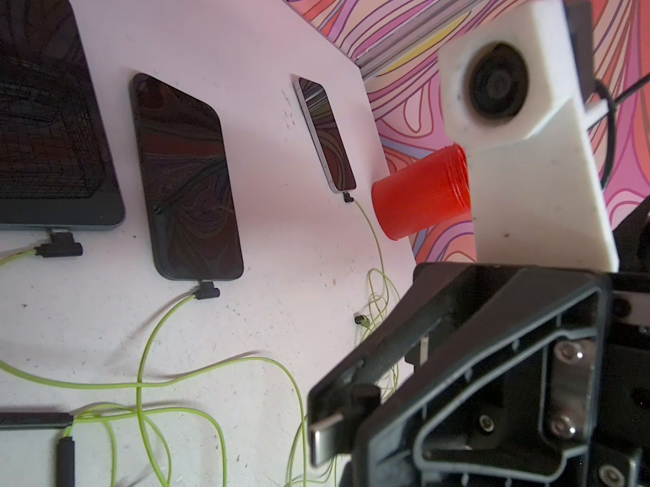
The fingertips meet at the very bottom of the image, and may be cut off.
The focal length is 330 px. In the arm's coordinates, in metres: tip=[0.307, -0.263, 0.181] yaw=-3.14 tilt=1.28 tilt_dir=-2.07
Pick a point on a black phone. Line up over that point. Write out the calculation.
Black phone: at (31, 174)
Where the gripper would land: (361, 482)
Error right in the picture ≈ -0.081 m
Error up in the picture ≈ 0.137 m
Picture right, in the arm's axes = (cos(yaw), sin(yaw)) = (cos(-3.14), sin(-3.14)) = (-1.000, -0.002)
Picture up, in the arm's axes = (-sin(yaw), cos(yaw)) = (0.002, -1.000)
Move = error right × picture right + error up × picture up = -0.081 × (-1.000, -0.002) + 0.137 × (0.002, -1.000) = (0.081, -0.137) m
New position = tip + move = (0.307, -0.263) + (0.081, -0.137) = (0.388, -0.400) m
Length of the move = √(0.081² + (-0.137)²) = 0.159 m
Lined up before moving (within 0.02 m)? 0.159 ≥ 0.02, so no
